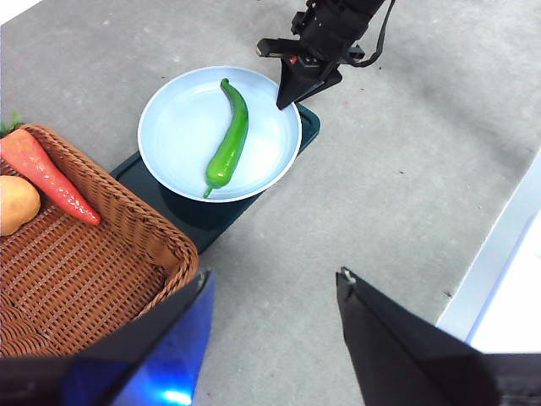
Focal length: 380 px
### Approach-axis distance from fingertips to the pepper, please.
around 35.1 cm

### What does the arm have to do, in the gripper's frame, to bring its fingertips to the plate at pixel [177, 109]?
left 12.8 cm, up 1.2 cm, forward 39.1 cm

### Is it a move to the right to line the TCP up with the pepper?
no

